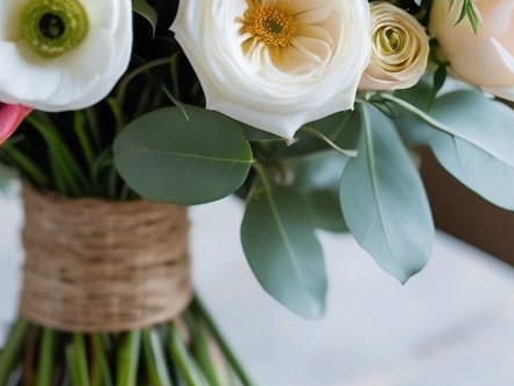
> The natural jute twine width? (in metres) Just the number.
0.066
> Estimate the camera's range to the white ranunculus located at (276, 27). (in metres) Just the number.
0.830
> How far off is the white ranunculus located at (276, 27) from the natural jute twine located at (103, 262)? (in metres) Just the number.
0.179
